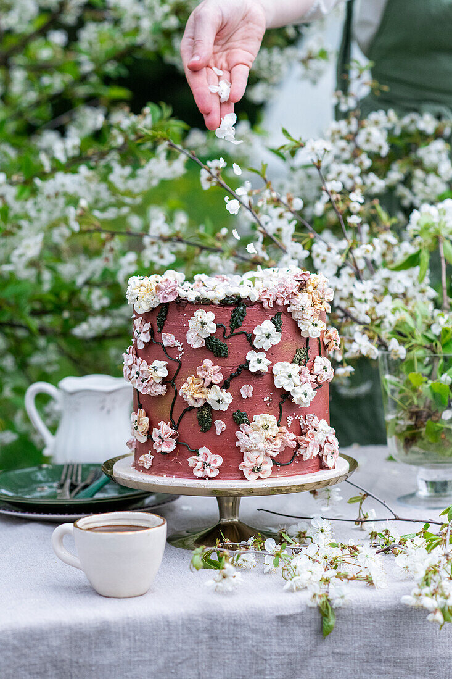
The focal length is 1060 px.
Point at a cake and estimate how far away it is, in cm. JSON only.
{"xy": [231, 374], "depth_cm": 103.2}
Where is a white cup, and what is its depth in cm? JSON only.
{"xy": [115, 550], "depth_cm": 91.3}
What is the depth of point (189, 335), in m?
1.04
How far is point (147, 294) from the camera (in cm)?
106.4
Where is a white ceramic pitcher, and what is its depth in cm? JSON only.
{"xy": [85, 418], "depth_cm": 131.9}
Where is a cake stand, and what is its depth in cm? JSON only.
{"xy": [224, 495], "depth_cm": 100.0}
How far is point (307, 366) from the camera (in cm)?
106.8
